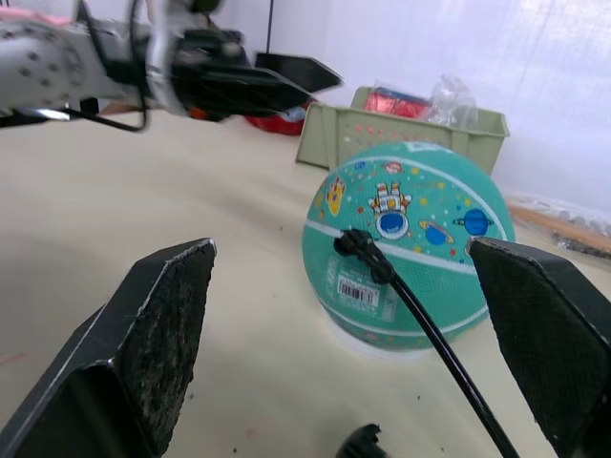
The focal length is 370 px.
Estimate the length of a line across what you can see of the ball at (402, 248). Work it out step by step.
Real span ≈ 16.0 cm
Edge pixels: (368, 343), (440, 147)
Span in pixels = √((440 − 368)² + (343 − 147)²) = 209 px
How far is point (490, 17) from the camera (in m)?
0.68
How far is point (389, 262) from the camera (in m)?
0.23
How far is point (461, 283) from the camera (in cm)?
24.2
